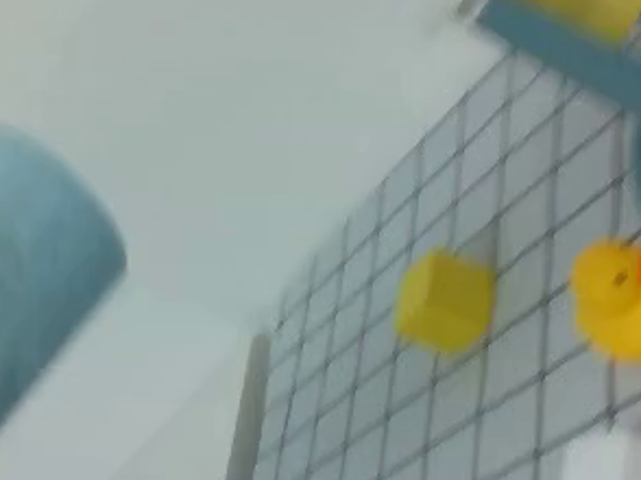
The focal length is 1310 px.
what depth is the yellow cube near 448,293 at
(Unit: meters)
0.577 meters

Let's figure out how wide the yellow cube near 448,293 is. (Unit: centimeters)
4.1 centimeters

